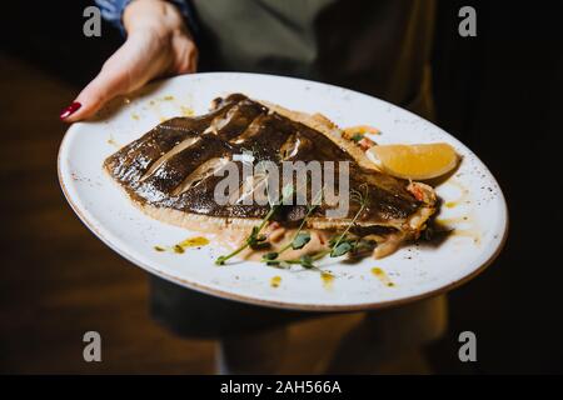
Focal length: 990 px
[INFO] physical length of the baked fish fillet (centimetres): 22.7
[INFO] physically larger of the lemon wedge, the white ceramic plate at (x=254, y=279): white ceramic plate
